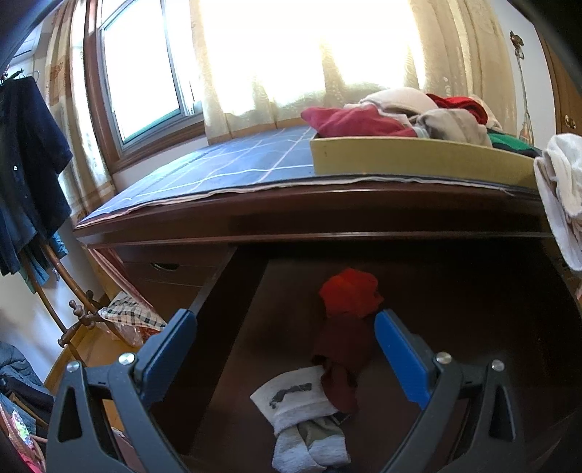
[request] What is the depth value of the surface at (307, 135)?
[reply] 41.4 centimetres
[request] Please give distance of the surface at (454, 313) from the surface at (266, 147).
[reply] 37.1 centimetres
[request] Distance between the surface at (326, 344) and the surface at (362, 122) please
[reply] 19.0 centimetres
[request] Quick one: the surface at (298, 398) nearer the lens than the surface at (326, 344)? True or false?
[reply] true
